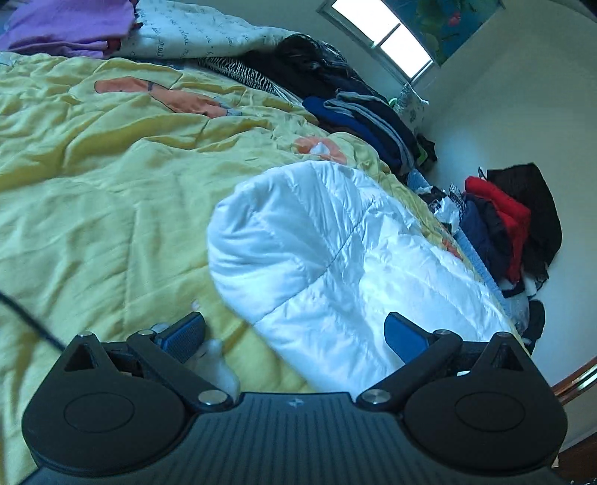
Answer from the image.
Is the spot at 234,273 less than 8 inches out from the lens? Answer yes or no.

yes

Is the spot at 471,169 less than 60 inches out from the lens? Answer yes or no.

no

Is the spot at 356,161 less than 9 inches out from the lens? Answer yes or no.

no

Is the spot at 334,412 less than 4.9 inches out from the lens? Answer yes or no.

yes

